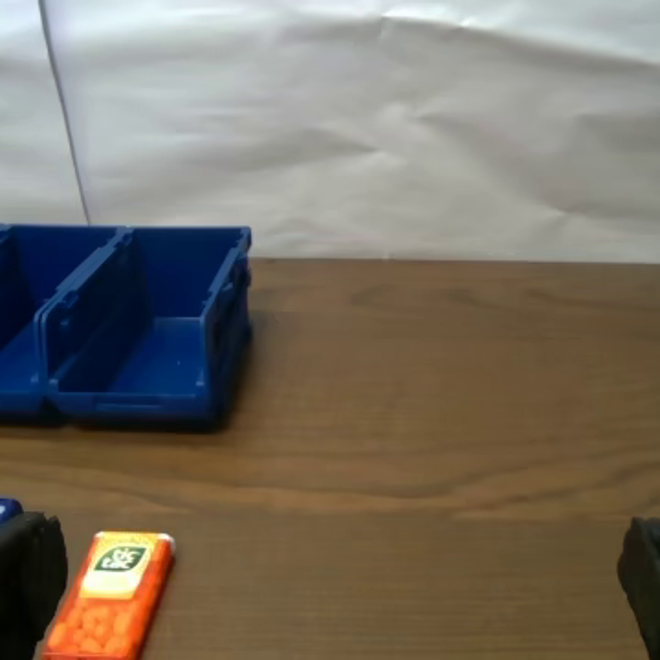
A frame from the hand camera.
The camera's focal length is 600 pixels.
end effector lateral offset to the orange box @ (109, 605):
105 millimetres to the left
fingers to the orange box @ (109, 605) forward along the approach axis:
96 millimetres
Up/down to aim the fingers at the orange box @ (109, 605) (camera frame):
down
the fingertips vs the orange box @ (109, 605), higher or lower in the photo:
higher
